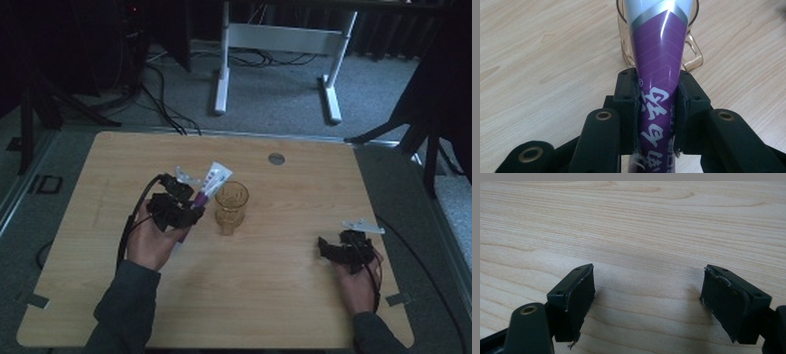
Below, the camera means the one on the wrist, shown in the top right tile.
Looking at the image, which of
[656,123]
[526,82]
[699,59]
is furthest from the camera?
[526,82]

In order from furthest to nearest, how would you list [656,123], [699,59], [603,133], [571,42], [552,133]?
[571,42] > [552,133] > [699,59] > [656,123] > [603,133]

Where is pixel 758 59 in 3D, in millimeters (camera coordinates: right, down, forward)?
(181, -38, 278)

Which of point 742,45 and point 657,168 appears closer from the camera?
point 657,168

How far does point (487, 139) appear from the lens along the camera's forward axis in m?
0.235

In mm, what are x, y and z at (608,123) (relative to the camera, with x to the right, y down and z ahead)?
(-9, 13, 69)

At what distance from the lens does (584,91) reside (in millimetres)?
256

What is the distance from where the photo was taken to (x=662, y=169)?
0.087m

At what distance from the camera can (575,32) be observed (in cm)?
28.7

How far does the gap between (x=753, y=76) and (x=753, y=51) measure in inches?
1.63

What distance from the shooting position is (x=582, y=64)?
0.270 metres

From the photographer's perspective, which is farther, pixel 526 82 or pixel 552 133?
pixel 526 82

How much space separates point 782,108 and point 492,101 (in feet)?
1.224

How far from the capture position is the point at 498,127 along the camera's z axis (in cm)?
23.9

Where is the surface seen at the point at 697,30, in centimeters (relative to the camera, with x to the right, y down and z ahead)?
(9.8, -8.5, 29.3)

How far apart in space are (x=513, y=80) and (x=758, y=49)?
0.346 m

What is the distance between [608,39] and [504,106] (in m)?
0.160

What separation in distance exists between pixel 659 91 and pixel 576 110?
18.7 cm

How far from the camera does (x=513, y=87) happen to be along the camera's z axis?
0.841 feet

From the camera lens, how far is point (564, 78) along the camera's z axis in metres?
0.262

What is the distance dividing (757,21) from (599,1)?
0.250m

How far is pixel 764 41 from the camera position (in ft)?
0.947

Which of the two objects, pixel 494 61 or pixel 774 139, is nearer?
pixel 774 139
